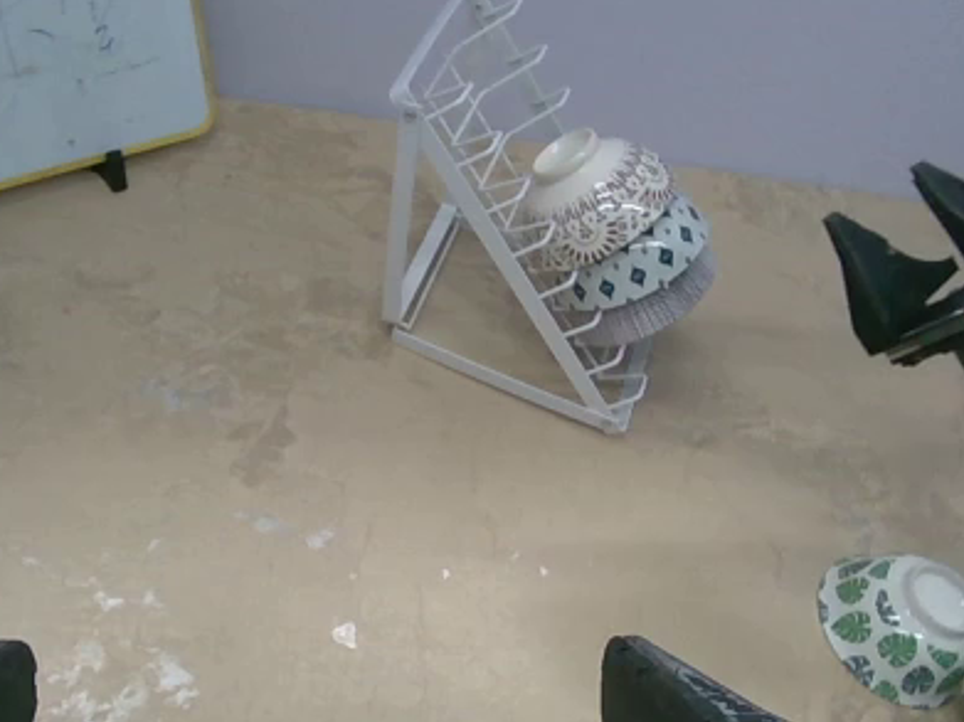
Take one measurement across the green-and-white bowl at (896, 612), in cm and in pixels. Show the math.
True size ≈ 10.1 cm
Opposite edges: (866, 686), (929, 560)
Size in the image = √((929 − 866)² + (686 − 560)²) = 141 px
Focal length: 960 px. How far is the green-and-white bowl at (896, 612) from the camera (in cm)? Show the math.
Depth = focal length × true size / size in the image = 960 × 10.1 / 141 = 68.8 cm
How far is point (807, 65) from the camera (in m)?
0.886
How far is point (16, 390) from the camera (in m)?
0.648
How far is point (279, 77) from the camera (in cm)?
86.2
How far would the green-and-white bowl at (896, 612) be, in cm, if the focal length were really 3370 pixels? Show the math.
Depth = focal length × true size / size in the image = 3370 × 10.1 / 141 = 241.4 cm
